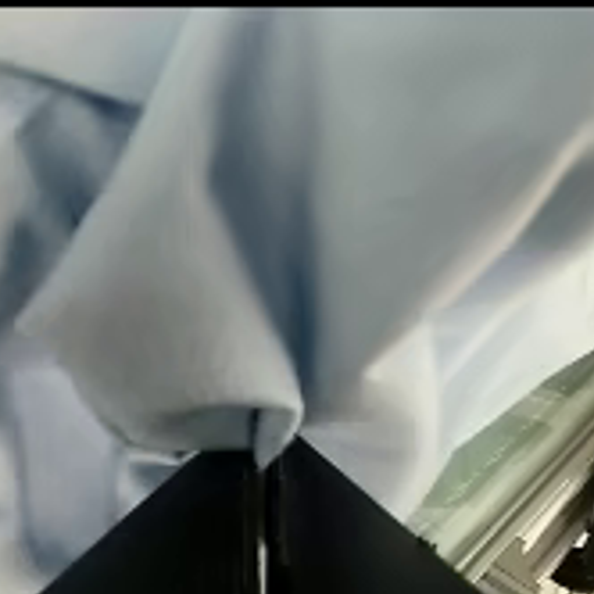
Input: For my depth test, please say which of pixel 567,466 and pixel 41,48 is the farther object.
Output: Pixel 567,466
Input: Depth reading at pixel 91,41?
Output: Roughly 5.6 inches
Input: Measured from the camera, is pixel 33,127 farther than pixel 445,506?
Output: No
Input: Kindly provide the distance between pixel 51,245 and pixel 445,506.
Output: Roughly 11.8 inches
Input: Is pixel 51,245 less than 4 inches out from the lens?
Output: No
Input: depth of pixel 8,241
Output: Roughly 5.9 inches
